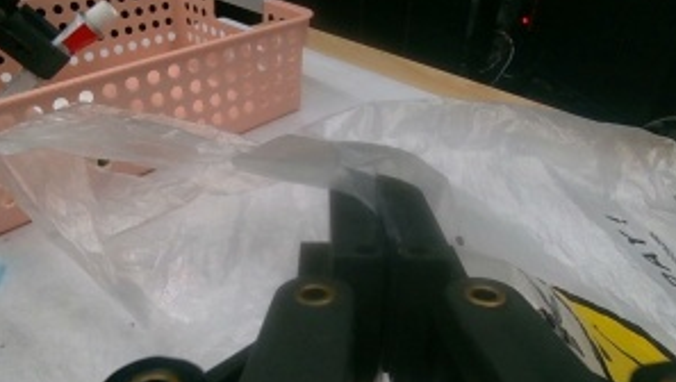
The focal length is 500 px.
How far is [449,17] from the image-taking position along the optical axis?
1685 mm

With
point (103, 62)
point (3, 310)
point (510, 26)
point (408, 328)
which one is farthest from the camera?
point (510, 26)

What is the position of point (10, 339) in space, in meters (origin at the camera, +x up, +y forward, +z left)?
(-0.072, 0.233, 0.158)

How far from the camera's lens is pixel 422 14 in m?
1.63

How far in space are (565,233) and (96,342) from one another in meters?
0.26

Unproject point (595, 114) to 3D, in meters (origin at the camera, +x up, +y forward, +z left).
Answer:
(0.266, 1.741, -0.899)

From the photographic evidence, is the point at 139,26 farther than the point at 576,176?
Yes

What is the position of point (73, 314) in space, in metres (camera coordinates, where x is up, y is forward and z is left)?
(-0.063, 0.246, 0.134)

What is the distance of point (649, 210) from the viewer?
30.1 cm

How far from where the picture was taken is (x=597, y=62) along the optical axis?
1683 mm

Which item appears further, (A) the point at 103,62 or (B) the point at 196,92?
(A) the point at 103,62

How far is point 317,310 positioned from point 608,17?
1869mm

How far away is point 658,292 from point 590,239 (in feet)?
0.14

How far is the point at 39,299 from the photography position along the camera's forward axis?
0.26 m

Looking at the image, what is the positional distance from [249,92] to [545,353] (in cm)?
36.0

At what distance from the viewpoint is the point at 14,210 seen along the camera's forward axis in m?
0.29

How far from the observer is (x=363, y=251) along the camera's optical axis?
8.4 cm

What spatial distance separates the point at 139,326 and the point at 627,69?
1.77 m

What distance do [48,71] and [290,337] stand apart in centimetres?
34.1

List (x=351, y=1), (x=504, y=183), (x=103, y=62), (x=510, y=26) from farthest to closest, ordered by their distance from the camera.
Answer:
(x=510, y=26) > (x=351, y=1) > (x=103, y=62) > (x=504, y=183)

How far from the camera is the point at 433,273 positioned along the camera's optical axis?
0.258 feet

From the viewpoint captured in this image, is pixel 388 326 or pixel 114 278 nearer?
pixel 388 326

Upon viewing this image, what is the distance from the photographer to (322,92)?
1.582ft
